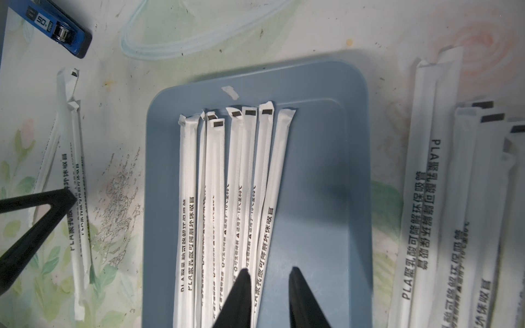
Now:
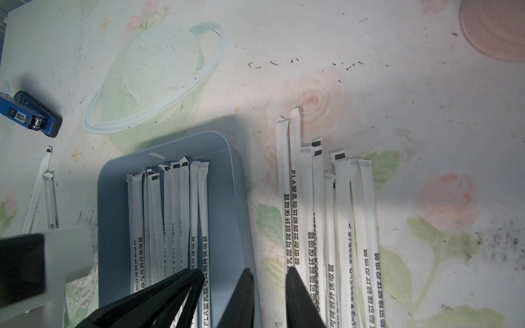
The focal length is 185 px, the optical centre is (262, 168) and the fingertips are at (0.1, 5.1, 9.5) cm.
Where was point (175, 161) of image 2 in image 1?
[249, 106]
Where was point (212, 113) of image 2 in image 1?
[308, 45]
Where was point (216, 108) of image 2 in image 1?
[316, 38]
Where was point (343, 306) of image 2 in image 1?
out of view
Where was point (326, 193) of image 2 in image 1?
[495, 179]
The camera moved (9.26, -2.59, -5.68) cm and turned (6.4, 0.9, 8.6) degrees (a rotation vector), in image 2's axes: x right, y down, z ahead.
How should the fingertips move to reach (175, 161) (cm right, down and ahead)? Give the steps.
Match in image 1: (249, 106)
Lens distortion: small
With the camera's turn undone = (249, 106) rotated by (-6.4, -0.9, -8.6) degrees = (239, 131)
Disparity in x = 239 - 175 = 64 px
Pixels from centre = 239 - 262 = -23 px
Depth = (focal length * move right - pixels from centre * move ahead) / disparity = (185 * 9.26 - (-23) * (-5.68)) / 64 = (1713.1 - 130.64) / 64 = 1582.46 / 64 = 24.7 cm
Right of the camera: about -11.7 cm
Down from the camera: about -0.8 cm
Offset = (right, down, depth) - fingertips = (-11.7, -0.8, 24.7) - (0.1, 5.1, 9.5) = (-11.8, -5.9, 15.2) cm
Between the fingers? no
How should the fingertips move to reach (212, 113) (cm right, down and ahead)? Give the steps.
Match in image 1: (308, 45)
Lens distortion: small
With the camera's turn undone = (308, 45) rotated by (-6.4, -0.9, -8.6) degrees = (286, 68)
Disparity in x = 286 - 212 = 74 px
Pixels from centre = 286 - 262 = 24 px
Depth = (focal length * move right - pixels from centre * move ahead) / disparity = (185 * 9.26 - 24 * (-5.68)) / 74 = (1713.1 - (-136.32)) / 74 = 1849.42 / 74 = 25.0 cm
Right of the camera: about -6.8 cm
Down from the camera: about -7.0 cm
Offset = (right, down, depth) - fingertips = (-6.8, -7.0, 25.0) - (0.1, 5.1, 9.5) = (-6.9, -12.1, 15.5) cm
Between the fingers? no
